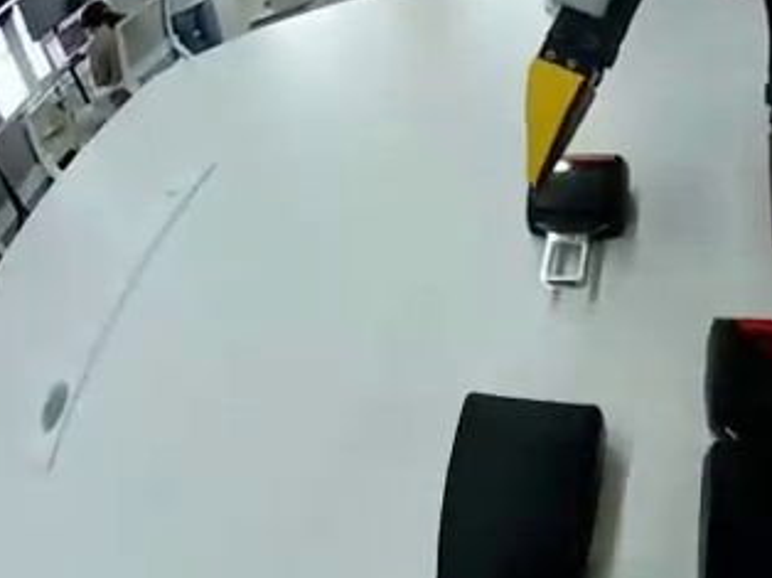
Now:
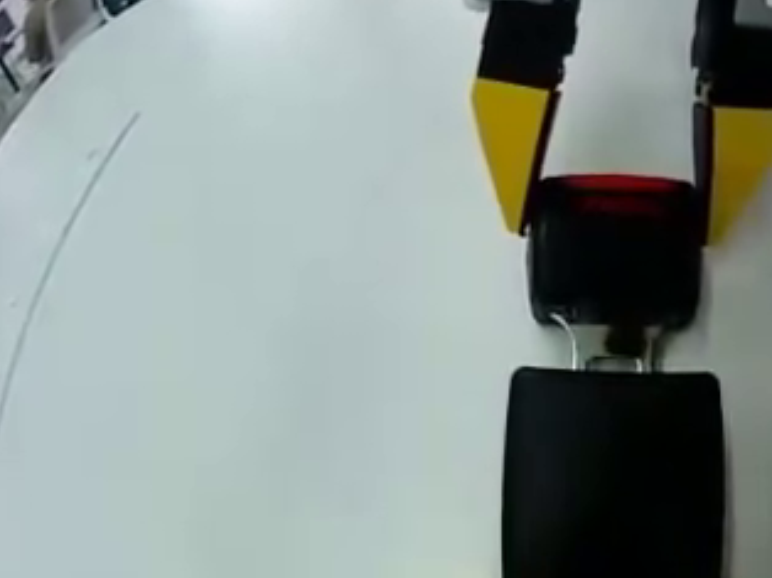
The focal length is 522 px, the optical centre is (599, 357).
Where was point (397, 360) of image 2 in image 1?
[402, 380]
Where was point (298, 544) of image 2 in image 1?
[313, 500]
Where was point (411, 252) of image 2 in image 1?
[422, 305]
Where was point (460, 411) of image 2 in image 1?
[439, 419]
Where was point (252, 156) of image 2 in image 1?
[312, 216]
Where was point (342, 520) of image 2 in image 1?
[347, 485]
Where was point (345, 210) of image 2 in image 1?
[379, 268]
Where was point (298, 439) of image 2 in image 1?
[325, 427]
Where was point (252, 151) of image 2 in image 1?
[312, 212]
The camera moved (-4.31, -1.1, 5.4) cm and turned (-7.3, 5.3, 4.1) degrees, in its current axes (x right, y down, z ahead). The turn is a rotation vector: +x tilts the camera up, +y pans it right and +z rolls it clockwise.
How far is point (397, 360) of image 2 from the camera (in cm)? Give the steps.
In image 1: (402, 380)
Lens distortion: too large to triangulate
Depth by eye ≈ 15.4 cm
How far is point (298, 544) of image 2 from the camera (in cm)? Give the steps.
In image 1: (313, 500)
Lens distortion: too large to triangulate
Depth by eye ≈ 12.9 cm
